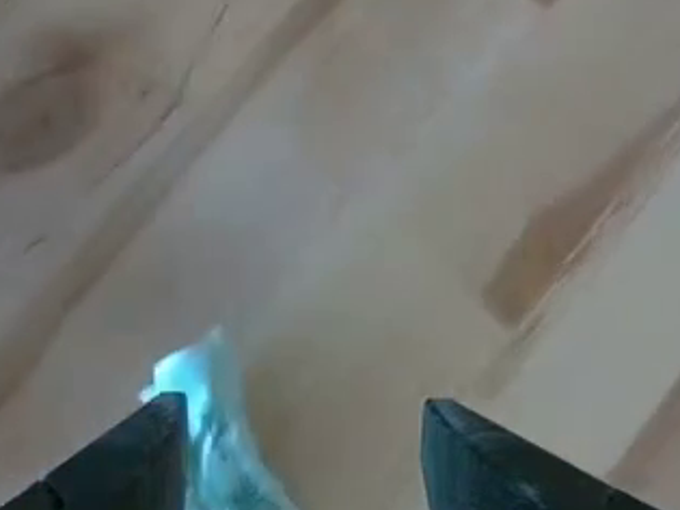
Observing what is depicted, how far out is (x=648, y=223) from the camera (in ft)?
0.612

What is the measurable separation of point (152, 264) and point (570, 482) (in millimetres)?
95

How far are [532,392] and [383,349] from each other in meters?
0.040

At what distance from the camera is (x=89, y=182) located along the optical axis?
14.1 cm

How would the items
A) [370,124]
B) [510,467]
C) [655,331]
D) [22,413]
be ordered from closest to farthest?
1. [510,467]
2. [22,413]
3. [370,124]
4. [655,331]

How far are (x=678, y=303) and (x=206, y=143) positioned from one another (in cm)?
12.6

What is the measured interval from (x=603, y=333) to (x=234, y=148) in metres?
0.101

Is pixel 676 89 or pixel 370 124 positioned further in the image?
pixel 676 89

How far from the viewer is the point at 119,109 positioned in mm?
145

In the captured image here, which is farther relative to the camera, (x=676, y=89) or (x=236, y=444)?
(x=676, y=89)

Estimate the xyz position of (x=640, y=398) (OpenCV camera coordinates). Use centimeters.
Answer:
(7.4, 3.6, 18.2)

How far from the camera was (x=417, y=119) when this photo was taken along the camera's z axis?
0.167m

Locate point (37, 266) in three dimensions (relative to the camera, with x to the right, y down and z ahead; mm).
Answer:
(-62, 2, 136)

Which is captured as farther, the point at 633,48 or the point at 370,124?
the point at 633,48

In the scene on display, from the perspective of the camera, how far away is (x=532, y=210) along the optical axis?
0.577ft

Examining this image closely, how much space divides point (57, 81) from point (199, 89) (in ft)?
0.097

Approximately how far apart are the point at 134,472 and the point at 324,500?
3.38 inches

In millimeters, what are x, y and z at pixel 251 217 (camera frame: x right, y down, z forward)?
(-20, -8, 152)

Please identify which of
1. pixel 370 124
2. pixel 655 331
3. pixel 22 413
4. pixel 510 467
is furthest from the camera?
pixel 655 331

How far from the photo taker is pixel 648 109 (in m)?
0.189

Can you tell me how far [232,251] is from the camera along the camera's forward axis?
15.0 cm

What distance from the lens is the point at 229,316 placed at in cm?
14.9

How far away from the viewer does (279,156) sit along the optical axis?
0.511ft
